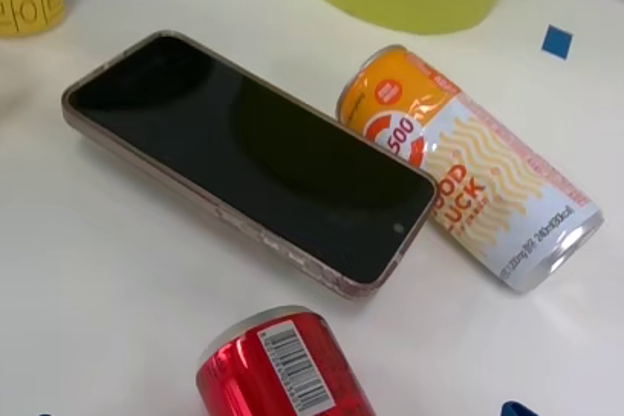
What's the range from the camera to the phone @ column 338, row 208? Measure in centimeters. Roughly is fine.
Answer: 25 cm
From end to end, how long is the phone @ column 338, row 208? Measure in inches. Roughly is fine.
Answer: 6 in
